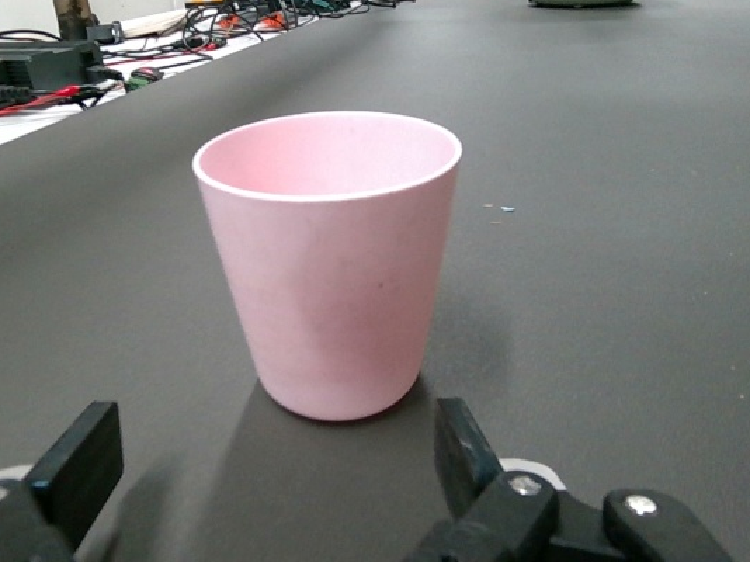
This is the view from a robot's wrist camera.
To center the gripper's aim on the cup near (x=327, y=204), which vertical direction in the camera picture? Up
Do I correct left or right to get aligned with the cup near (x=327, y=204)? Right
